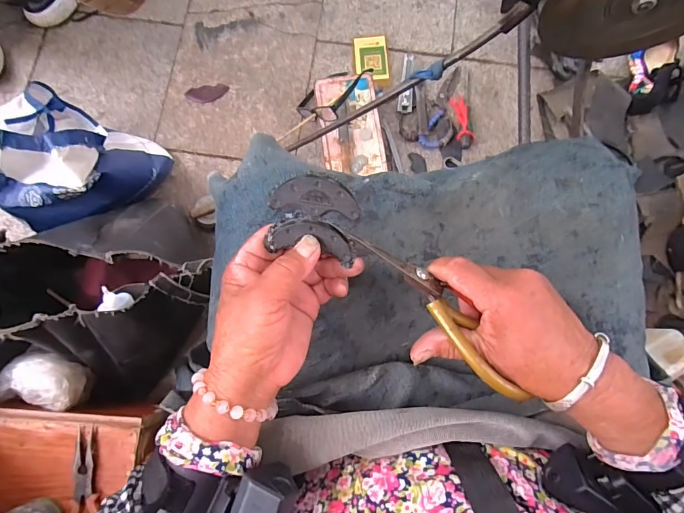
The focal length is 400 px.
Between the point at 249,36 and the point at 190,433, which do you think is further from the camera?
the point at 249,36

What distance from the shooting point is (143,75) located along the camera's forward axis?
0.802 metres

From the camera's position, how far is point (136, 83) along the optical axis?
800mm

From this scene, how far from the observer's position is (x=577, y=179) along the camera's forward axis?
332mm

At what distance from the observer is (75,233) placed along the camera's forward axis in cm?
53.8

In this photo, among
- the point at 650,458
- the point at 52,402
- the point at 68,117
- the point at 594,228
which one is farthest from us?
the point at 68,117

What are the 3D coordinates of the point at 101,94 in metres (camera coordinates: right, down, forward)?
(-0.479, -0.322, 0.793)

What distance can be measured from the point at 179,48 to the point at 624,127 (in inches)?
34.53

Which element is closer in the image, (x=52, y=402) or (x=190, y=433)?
(x=190, y=433)

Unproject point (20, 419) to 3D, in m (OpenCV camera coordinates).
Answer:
(-0.421, 0.213, 0.523)

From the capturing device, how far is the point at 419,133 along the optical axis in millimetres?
772

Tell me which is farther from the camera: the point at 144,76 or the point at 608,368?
the point at 144,76

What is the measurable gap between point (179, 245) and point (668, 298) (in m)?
0.815

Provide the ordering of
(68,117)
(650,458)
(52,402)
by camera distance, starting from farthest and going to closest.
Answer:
(68,117) > (52,402) > (650,458)

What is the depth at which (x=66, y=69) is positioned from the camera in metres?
0.793

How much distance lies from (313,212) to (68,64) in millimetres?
825

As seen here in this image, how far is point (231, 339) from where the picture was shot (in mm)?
246

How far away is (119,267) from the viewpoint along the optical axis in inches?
25.16

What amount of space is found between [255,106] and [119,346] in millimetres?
509

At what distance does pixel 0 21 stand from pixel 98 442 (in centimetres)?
83.8

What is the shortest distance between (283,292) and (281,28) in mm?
763

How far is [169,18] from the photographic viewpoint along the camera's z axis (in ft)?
2.709

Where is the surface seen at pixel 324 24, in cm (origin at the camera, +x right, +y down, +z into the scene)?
(-3.7, -48.1, 82.7)
